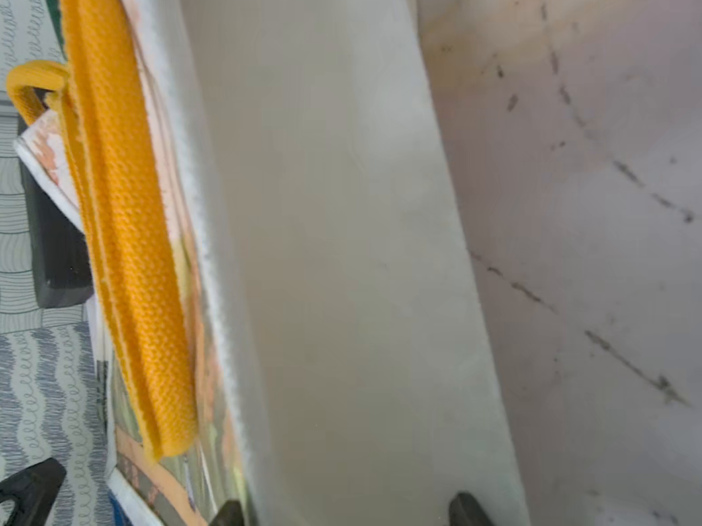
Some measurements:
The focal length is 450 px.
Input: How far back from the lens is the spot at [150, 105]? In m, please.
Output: I'd estimate 0.098 m.
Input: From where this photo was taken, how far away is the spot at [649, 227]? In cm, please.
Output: Somewhere near 8.9 cm.
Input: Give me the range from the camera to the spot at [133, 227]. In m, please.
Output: 0.104 m from the camera.
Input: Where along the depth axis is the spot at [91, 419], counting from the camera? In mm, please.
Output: Roughly 701 mm.
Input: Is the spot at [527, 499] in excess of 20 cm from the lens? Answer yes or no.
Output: No.
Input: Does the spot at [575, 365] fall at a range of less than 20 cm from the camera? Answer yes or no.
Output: Yes.
